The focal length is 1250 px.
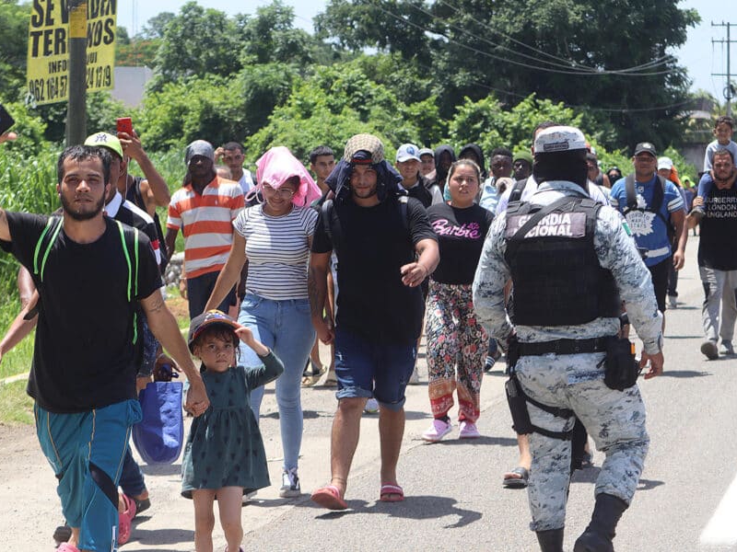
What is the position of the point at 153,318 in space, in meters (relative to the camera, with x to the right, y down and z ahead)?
(-0.86, 0.17, 5.00)

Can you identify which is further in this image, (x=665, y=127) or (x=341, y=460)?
(x=665, y=127)

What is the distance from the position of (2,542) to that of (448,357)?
3.26 m

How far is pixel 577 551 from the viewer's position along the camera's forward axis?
503cm

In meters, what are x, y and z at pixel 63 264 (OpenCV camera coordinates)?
(-1.18, -0.04, 4.79)

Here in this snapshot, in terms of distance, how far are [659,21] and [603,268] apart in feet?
170

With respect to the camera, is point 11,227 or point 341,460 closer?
point 11,227

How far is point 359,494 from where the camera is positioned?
7196mm

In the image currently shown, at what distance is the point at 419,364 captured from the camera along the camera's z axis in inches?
495

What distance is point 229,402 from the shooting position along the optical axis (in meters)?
5.69

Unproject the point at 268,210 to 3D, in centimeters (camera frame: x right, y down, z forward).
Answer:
(-56, -37, 705)

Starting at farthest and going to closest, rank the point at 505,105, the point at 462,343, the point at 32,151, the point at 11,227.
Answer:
the point at 505,105 → the point at 32,151 → the point at 462,343 → the point at 11,227

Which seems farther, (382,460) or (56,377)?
(382,460)

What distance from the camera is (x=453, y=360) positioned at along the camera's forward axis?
27.4 ft

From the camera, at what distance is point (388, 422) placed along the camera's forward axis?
700 centimetres

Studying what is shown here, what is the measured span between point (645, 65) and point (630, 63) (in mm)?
810

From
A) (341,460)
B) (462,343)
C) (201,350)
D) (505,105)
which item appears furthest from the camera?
(505,105)

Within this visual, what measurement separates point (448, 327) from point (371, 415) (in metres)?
1.67

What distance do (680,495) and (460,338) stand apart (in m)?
2.00

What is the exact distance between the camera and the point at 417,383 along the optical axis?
1147cm

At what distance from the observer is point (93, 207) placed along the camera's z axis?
478cm

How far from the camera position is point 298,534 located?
6309 millimetres

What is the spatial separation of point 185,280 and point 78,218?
4.62m
